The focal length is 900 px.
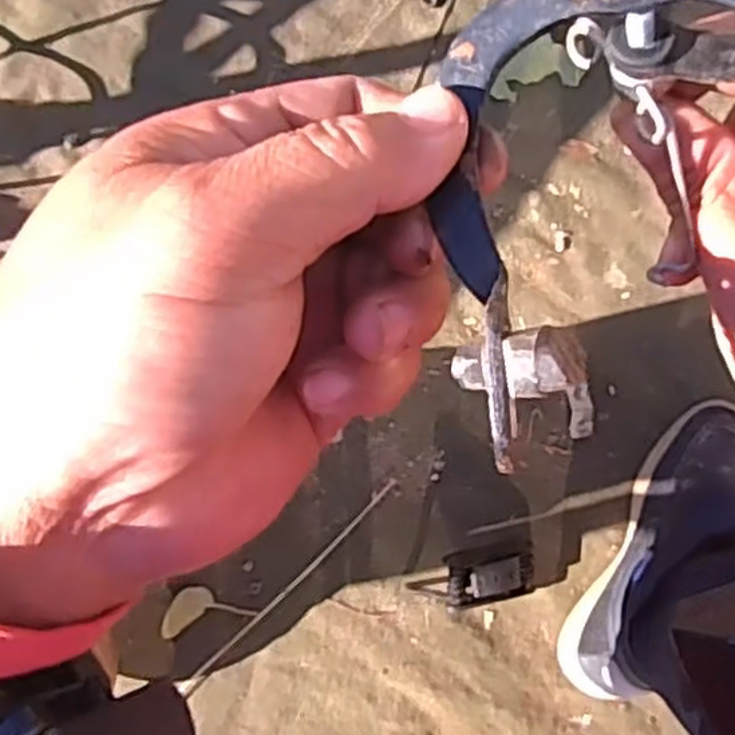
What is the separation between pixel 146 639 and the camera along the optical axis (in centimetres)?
76.1

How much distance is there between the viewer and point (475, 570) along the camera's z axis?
73.3cm

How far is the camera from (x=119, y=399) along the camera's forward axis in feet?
0.545

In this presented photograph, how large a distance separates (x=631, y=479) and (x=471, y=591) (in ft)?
0.570

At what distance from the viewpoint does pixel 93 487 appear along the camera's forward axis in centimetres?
17.8

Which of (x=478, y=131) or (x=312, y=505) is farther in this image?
(x=312, y=505)

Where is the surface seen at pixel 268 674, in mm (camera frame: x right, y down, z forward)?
(-80, 258, 771)

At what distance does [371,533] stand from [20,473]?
0.621 metres

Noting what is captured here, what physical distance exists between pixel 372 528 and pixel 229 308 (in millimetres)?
628

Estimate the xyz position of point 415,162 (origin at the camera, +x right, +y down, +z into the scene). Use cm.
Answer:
(1.0, -4.2, 18.5)

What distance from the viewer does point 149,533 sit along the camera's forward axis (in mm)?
192

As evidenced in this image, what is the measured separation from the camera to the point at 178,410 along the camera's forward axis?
0.169 m

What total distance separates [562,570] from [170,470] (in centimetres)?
64.4

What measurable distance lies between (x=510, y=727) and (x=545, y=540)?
0.161 metres

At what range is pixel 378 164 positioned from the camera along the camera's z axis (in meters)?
0.180

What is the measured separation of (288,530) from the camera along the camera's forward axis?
2.560ft

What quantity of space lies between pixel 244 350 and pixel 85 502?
43 millimetres

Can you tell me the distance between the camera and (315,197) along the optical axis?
17.5cm

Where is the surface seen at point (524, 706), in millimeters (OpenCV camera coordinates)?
(136, 292, 764)

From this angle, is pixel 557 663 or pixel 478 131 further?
pixel 557 663
